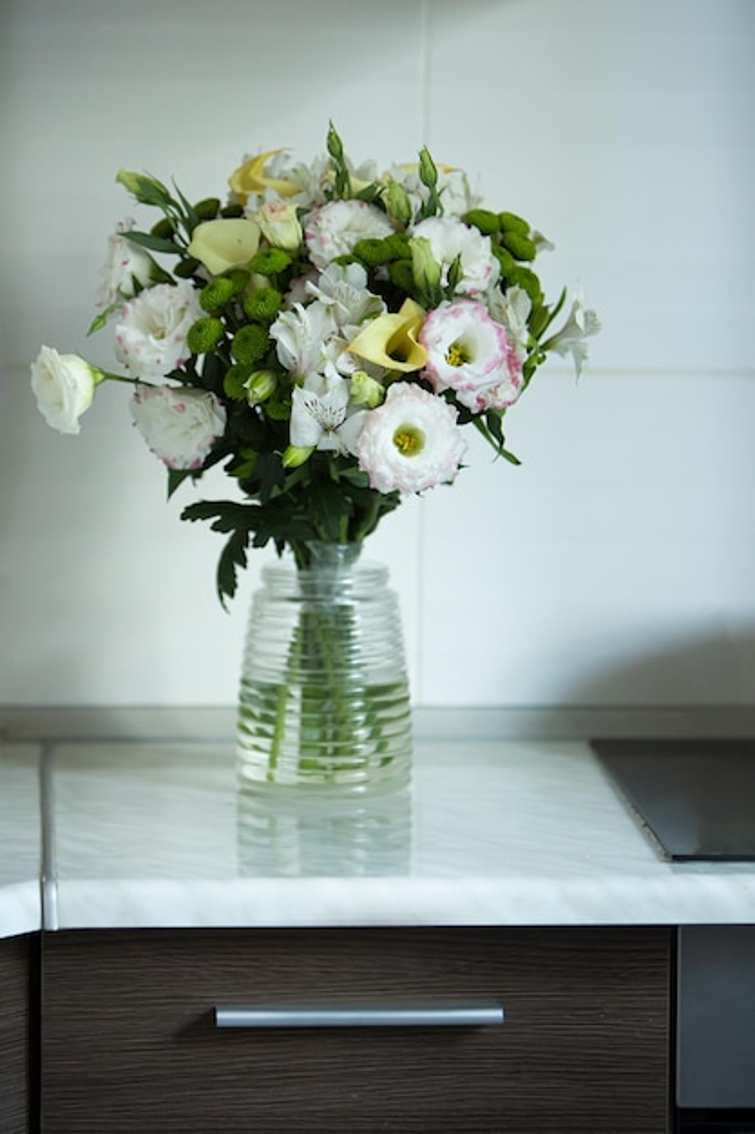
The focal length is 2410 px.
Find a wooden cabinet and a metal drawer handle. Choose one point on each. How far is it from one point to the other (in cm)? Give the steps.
Wooden cabinet: at (357, 1075), depth ~ 162.2 cm
Metal drawer handle: at (357, 1015), depth ~ 161.2 cm
Offset in the image plane ~ 4.2 cm
Depth offset = 162.2 - 161.2 = 1.0 cm
Straight-line distance = sqrt(offset in the image plane**2 + depth offset**2) = sqrt(4.2**2 + 1.0**2) = 4.3 cm
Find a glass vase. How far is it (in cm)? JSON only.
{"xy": [324, 680], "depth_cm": 180.8}
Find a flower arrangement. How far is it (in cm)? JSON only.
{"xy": [315, 339], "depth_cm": 165.9}
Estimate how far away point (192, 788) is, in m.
1.847
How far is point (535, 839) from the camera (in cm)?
171.7
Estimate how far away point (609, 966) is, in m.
1.629
